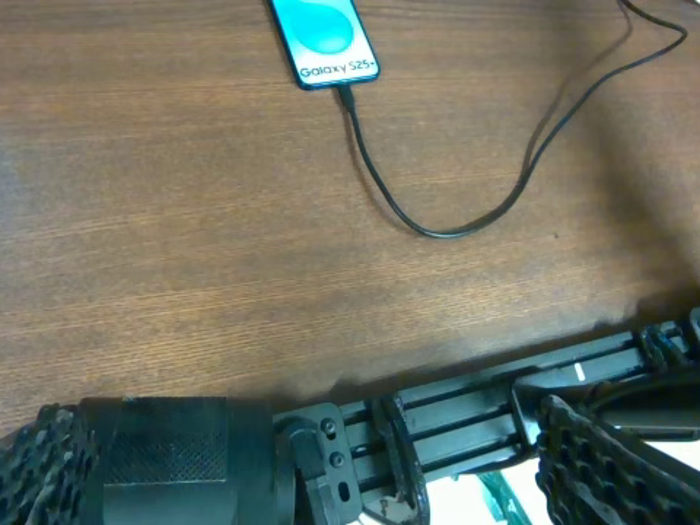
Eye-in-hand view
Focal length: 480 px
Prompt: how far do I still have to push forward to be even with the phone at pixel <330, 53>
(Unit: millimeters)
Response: The phone at pixel <330, 53> is 370 mm ahead.

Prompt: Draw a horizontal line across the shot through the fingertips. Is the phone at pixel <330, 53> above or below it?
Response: The phone at pixel <330, 53> appears above the fingertips in the shot.

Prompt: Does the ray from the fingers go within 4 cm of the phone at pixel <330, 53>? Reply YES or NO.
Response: NO

